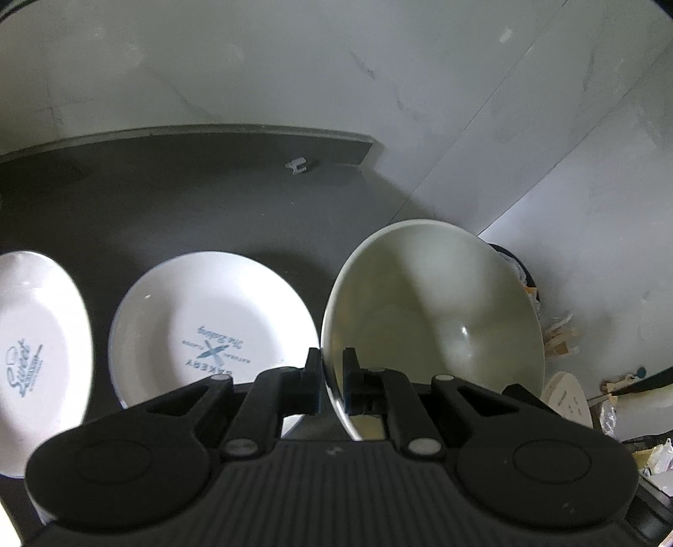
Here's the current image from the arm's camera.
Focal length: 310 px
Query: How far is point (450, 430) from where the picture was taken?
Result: Approximately 7.5 centimetres.
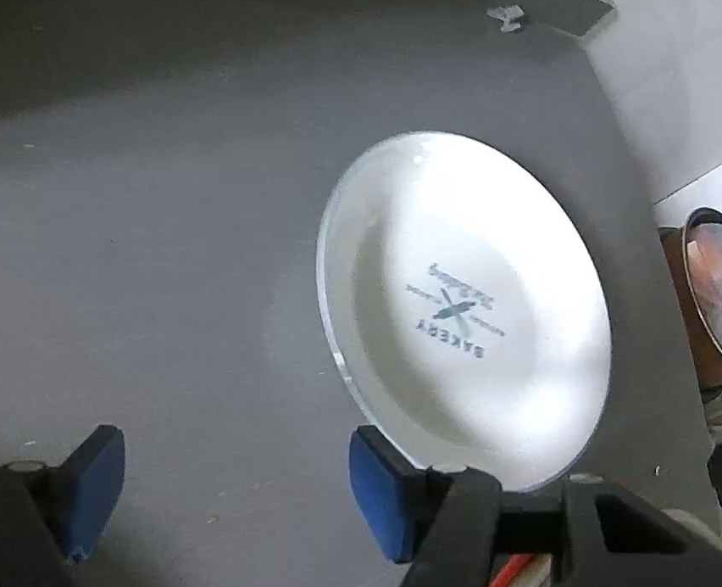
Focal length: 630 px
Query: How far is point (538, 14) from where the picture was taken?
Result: Approximately 44.5 centimetres.
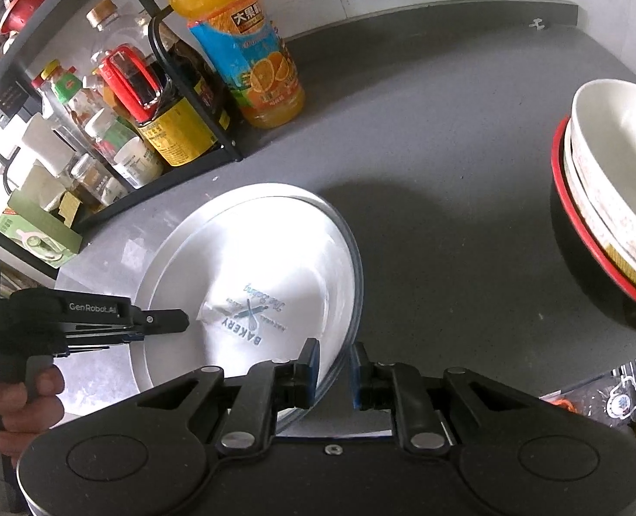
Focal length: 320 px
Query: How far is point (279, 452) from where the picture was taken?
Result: Approximately 5.2 centimetres.
